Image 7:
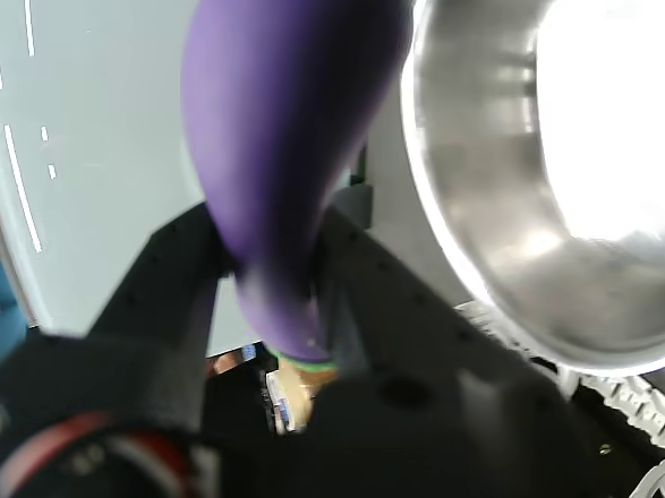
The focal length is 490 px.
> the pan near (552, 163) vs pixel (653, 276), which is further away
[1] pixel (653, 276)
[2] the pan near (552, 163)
[2]
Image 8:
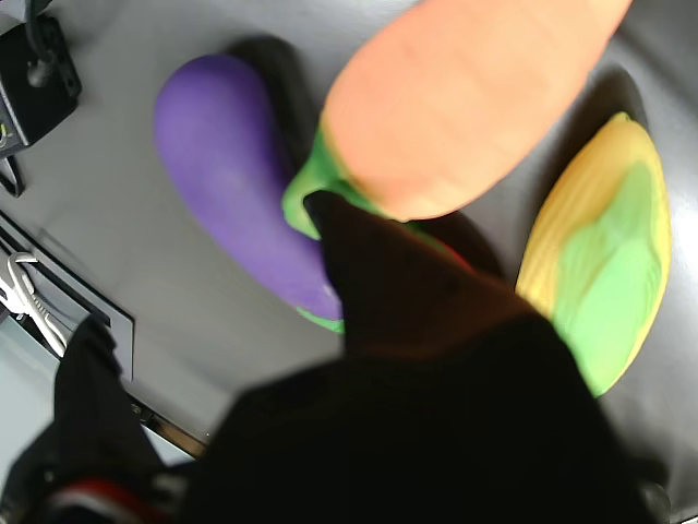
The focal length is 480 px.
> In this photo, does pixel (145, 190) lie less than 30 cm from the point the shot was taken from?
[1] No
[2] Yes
[2]
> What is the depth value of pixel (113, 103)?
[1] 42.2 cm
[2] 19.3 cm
[2]
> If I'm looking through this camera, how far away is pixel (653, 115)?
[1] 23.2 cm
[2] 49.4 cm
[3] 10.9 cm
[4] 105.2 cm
[3]
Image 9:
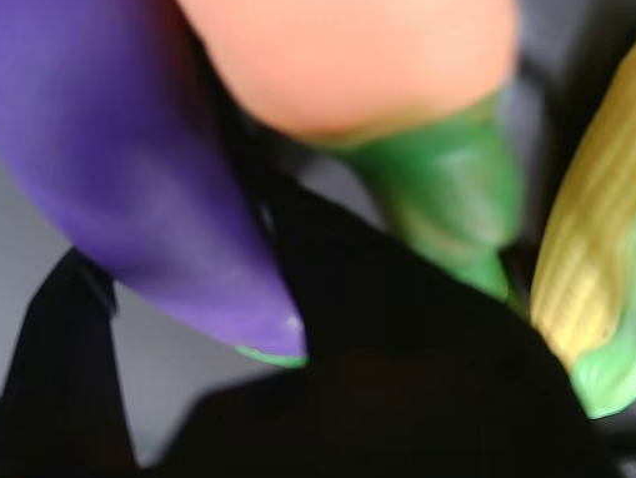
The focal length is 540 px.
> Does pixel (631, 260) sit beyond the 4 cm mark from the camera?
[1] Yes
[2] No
[1]
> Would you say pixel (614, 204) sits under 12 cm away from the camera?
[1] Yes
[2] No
[1]
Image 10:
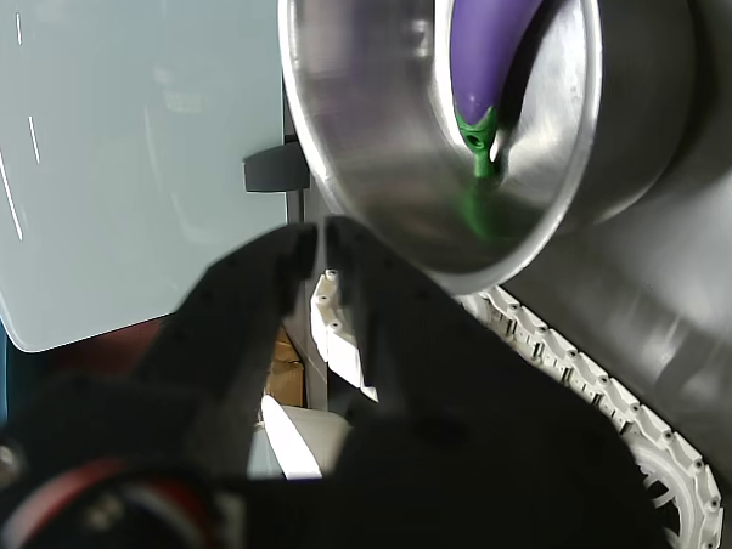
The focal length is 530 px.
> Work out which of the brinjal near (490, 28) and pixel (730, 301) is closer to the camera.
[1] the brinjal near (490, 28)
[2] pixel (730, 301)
[2]
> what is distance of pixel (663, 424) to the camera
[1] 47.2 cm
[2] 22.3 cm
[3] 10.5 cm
[2]
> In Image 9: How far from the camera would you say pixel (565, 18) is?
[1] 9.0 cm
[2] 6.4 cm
[1]
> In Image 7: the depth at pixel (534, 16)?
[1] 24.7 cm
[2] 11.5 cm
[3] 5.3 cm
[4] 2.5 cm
[1]
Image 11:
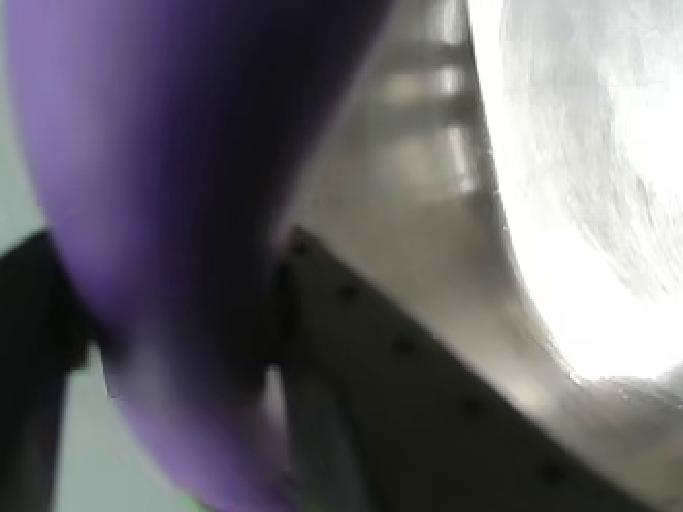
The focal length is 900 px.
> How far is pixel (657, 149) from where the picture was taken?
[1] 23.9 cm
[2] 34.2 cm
[1]
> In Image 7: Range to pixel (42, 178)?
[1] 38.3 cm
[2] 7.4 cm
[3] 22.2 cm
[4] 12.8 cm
[1]
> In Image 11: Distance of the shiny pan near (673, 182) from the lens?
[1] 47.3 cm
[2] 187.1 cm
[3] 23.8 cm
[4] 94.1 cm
[3]
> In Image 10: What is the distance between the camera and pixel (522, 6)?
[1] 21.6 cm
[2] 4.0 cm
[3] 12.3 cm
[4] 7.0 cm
[1]
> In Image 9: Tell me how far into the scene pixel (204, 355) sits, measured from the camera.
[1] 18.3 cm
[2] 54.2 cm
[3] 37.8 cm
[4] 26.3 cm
[1]
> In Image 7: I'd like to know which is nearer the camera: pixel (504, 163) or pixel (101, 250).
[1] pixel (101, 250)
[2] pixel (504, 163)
[2]
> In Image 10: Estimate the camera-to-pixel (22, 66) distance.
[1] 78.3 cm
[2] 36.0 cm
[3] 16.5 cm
[2]
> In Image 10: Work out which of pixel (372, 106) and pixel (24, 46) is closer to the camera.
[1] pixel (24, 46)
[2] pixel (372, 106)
[2]
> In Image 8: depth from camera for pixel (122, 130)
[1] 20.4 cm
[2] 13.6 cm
[1]
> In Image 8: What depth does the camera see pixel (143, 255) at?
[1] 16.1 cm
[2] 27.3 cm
[2]
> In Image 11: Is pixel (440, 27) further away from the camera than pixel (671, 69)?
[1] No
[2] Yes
[2]
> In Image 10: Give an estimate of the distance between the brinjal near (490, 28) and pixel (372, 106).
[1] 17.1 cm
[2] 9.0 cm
[2]
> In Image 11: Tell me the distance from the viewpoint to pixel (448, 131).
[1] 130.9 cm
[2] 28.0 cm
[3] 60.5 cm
[2]
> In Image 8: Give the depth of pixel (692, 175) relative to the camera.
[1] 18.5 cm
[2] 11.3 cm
[2]
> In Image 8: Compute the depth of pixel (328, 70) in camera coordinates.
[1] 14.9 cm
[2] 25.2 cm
[1]
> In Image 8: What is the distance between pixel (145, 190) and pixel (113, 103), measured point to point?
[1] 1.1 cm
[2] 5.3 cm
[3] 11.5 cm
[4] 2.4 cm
[2]
